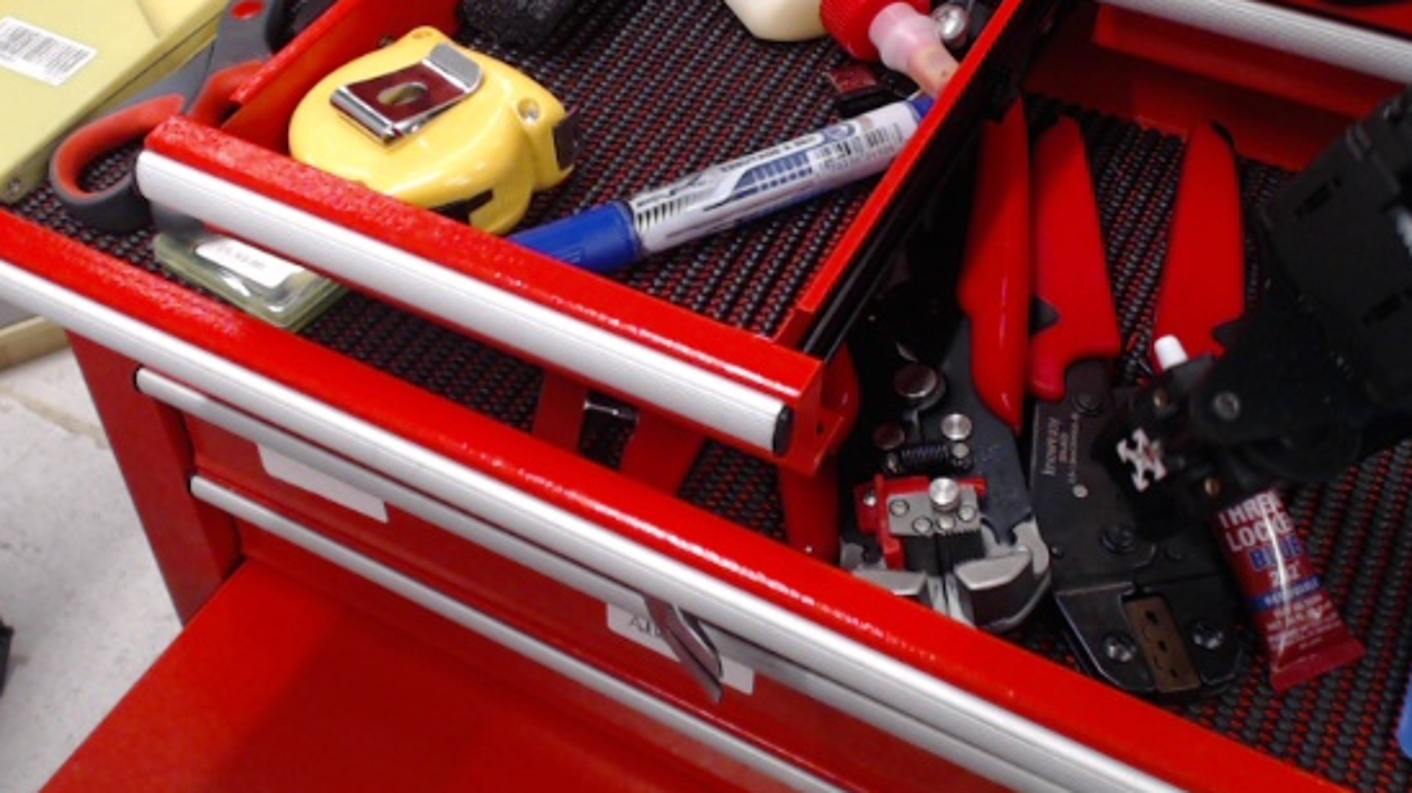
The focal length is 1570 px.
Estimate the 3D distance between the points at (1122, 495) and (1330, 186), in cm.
8.9
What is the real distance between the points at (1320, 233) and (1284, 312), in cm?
1.7
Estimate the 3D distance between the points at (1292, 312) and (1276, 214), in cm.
2.0
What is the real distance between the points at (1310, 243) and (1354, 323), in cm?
1.7
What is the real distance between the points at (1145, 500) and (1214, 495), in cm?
3.6
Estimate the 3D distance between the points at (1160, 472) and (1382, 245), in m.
0.059
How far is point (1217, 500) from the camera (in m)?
0.307
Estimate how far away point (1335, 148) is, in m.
0.290
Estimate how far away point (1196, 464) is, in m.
0.309
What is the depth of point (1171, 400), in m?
0.311
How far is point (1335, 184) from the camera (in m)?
0.293
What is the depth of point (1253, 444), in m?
0.306
